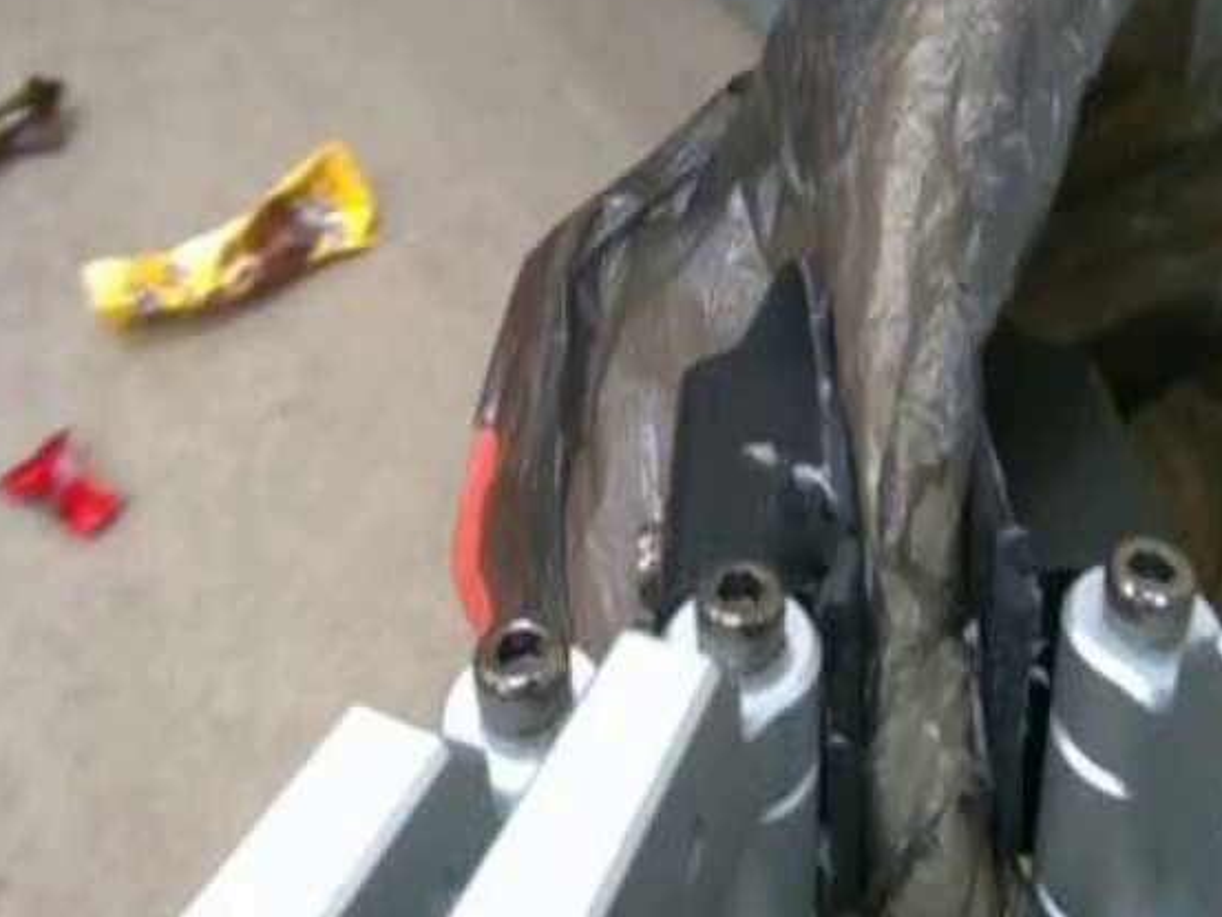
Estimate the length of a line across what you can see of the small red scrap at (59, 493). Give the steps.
Real span ≈ 6.3 cm
Edge pixels: (29, 457), (96, 536)
Span in the image = sqrt((96 - 29)^2 + (536 - 457)^2) = 104 px
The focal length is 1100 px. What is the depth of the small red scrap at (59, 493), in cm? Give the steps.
Depth = focal length * real span / span in the image = 1100 * 6.3 / 104 = 66.6 cm
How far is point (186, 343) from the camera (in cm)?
74.6
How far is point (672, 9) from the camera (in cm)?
100.4
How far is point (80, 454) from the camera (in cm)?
69.0
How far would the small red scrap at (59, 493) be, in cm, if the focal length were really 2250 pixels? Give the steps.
Depth = focal length * real span / span in the image = 2250 * 6.3 / 104 = 136.3 cm
